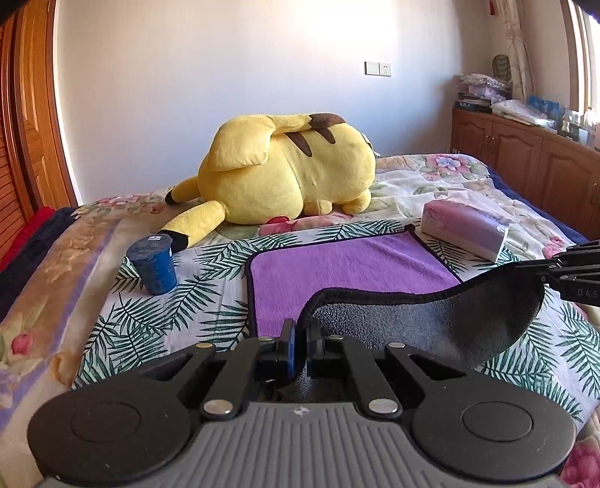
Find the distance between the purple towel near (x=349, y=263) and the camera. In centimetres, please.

39.0 cm

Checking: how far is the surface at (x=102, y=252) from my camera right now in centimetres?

45.0 cm

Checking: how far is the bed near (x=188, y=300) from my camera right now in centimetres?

33.9 cm

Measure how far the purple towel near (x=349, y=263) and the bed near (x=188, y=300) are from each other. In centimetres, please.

22.5 cm

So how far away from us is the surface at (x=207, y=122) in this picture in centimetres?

130.9 cm

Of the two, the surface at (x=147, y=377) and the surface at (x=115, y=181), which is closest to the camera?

The surface at (x=147, y=377)

